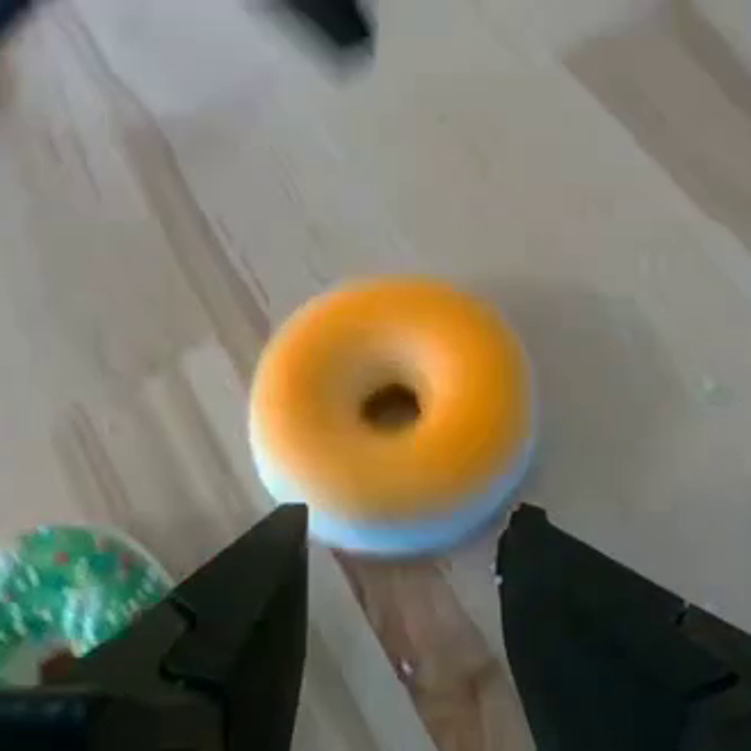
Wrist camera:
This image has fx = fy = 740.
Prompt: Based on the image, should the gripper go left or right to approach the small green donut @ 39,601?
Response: left

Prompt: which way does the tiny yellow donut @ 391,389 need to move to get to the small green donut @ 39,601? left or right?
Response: left

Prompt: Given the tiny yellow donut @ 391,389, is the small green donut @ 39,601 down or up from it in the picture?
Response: down

